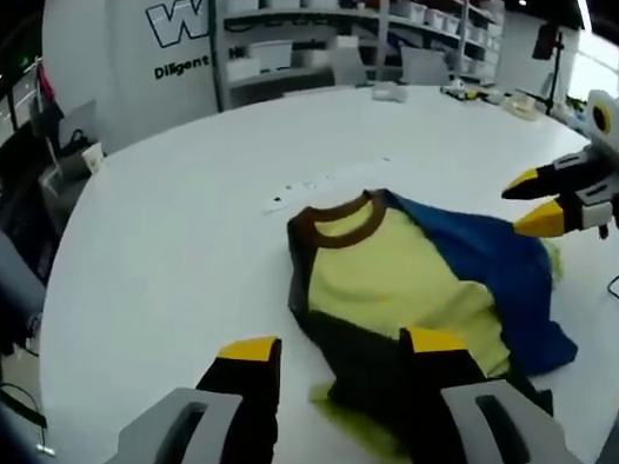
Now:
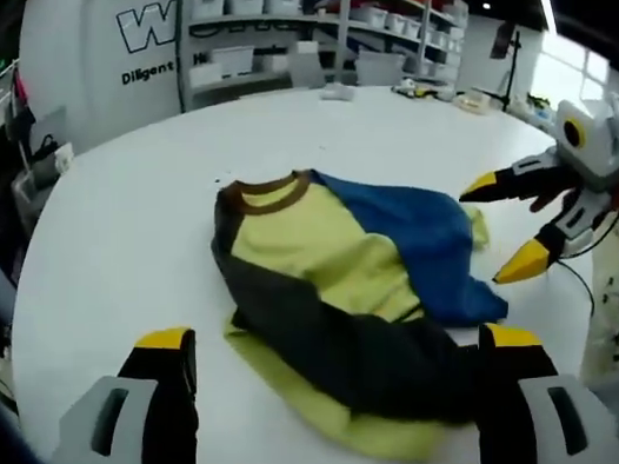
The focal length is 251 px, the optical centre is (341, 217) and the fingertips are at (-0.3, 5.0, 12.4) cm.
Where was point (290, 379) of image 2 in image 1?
[384, 444]
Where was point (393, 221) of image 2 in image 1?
[477, 259]
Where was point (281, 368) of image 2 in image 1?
[378, 434]
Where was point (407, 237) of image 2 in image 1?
[495, 279]
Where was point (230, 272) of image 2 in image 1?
[318, 332]
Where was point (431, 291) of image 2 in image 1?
[520, 342]
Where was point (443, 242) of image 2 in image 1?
[527, 284]
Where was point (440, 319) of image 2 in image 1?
[526, 371]
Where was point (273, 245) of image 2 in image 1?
[356, 290]
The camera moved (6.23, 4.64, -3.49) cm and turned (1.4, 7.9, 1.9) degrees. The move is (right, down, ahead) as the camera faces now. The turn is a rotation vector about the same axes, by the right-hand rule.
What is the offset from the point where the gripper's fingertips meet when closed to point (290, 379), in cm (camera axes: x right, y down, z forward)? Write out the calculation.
In image 1: (384, 444)
Lens distortion: too large to triangulate
Estimated depth ≈ 16.6 cm
Right of the camera ≈ -4.1 cm
Down from the camera ≈ 12.9 cm
Offset = (right, down, depth) - fingertips = (-4.1, 12.9, 16.6) - (-0.3, 5.0, 12.4) = (-3.8, 7.9, 4.2) cm
Is that point where the fingertips would close? no
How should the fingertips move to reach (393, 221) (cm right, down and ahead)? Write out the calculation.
In image 1: (477, 259)
Lens distortion: too large to triangulate
Estimated depth ≈ 32.0 cm
Right of the camera ≈ 6.8 cm
Down from the camera ≈ 0.6 cm
Offset = (right, down, depth) - fingertips = (6.8, 0.6, 32.0) - (-0.3, 5.0, 12.4) = (7.1, -4.4, 19.6) cm
Is that point where the fingertips would close? no
